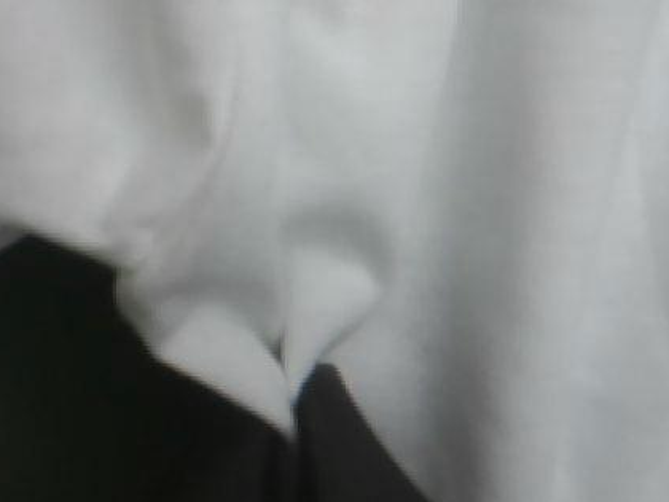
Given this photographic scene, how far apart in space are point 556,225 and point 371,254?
2.9 cm

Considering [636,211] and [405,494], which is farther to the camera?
[636,211]

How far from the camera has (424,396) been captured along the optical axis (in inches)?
5.02

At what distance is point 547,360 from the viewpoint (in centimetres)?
12.6

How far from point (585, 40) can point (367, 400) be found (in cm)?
6.3

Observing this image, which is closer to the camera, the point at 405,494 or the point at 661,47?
the point at 405,494

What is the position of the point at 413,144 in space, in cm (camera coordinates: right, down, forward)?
(1.1, -1.6, 11.5)

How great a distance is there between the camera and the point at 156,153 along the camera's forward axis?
3.87 inches

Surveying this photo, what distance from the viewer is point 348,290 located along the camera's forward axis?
0.116 metres

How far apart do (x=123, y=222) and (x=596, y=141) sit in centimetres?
7.1

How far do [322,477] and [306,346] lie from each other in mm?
28

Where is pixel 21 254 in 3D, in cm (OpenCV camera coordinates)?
(-4.3, 0.0, 10.7)

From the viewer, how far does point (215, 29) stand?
0.095 metres

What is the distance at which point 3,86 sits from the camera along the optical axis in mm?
90

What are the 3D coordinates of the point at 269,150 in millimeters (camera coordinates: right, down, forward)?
(-9, -13, 104)

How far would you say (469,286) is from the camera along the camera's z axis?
4.86 inches

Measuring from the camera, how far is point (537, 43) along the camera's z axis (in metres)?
0.116

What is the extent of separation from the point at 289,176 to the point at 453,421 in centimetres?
5.0

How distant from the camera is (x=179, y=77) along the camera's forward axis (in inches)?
3.78

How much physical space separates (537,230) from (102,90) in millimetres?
66

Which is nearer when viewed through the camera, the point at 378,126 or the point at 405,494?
the point at 405,494
